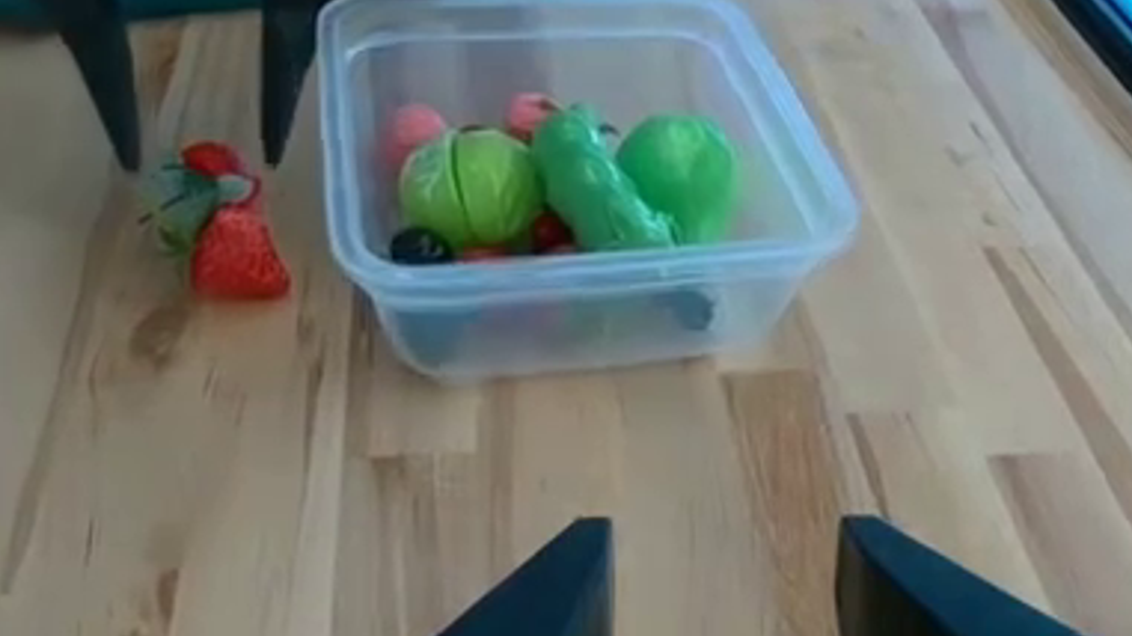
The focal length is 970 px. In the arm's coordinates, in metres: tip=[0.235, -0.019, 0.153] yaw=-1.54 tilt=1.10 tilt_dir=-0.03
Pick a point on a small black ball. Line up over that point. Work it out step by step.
Small black ball: at (414, 239)
Going straight down, the gripper lands: below the image
Offset right in the image ~ -0.080 m
Offset up in the image ~ 0.216 m
Image right, in the arm's axes = (cos(yaw), sin(yaw)) = (cos(-1.54), sin(-1.54)) = (0.031, -1.000)
Image up, in the arm's axes = (-sin(yaw), cos(yaw)) = (1.000, 0.031)
Move = offset right * image right + offset up * image up = -0.080 * (0.031, -1.000) + 0.216 * (1.000, 0.031) = (0.214, 0.087) m
Goal = tip + move = (0.235, -0.019) + (0.214, 0.087) = (0.449, 0.068) m
Length of the move = sqrt(0.214**2 + 0.087**2) = 0.231 m
Already lined up (within 0.02 m)? 0.231 >= 0.02, so no
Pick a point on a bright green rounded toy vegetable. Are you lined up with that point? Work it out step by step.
Bright green rounded toy vegetable: at (467, 176)
Going straight down, the gripper lands: below the image
Offset right in the image ~ -0.063 m
Offset up in the image ~ 0.229 m
Image right, in the arm's axes = (cos(yaw), sin(yaw)) = (cos(-1.54), sin(-1.54)) = (0.031, -1.000)
Image up, in the arm's axes = (-sin(yaw), cos(yaw)) = (1.000, 0.031)
Move = offset right * image right + offset up * image up = -0.063 * (0.031, -1.000) + 0.229 * (1.000, 0.031) = (0.227, 0.070) m
Goal = tip + move = (0.235, -0.019) + (0.227, 0.070) = (0.462, 0.051) m
Length of the move = sqrt(0.227**2 + 0.070**2) = 0.238 m
Lined up (within 0.02 m)? 0.238 >= 0.02, so no
